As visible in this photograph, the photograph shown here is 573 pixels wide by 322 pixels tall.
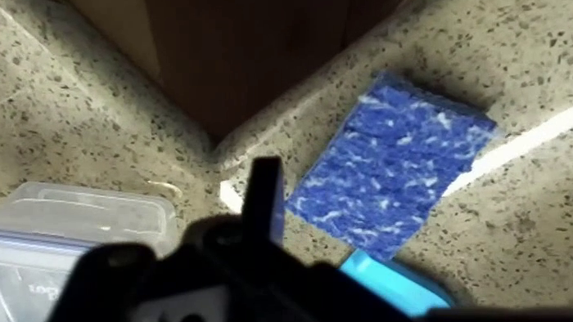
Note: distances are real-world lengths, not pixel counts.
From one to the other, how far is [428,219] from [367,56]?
104 millimetres

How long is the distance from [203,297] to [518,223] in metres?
0.258

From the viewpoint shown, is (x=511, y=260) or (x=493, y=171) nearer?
(x=493, y=171)

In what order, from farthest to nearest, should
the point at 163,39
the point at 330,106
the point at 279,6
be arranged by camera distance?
the point at 279,6, the point at 163,39, the point at 330,106

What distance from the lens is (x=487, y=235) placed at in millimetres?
337

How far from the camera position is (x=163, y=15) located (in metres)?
0.432

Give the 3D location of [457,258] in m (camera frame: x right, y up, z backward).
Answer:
(0.101, -0.058, -0.351)

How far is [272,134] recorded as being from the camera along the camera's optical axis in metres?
0.327

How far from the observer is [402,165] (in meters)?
0.294

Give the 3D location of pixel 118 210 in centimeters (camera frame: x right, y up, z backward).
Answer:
(-9.3, -2.7, -34.7)

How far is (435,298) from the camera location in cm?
35.3

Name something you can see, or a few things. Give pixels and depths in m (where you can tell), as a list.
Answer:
- blue sponge (392, 164): 0.294 m
- clear lidded container (31, 285)

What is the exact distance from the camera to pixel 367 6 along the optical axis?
47.7 cm

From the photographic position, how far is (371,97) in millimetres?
268

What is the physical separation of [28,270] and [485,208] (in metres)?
0.246

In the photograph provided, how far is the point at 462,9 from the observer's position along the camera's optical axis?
26.7 cm

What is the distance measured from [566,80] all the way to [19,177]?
0.310m

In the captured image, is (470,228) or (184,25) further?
(184,25)
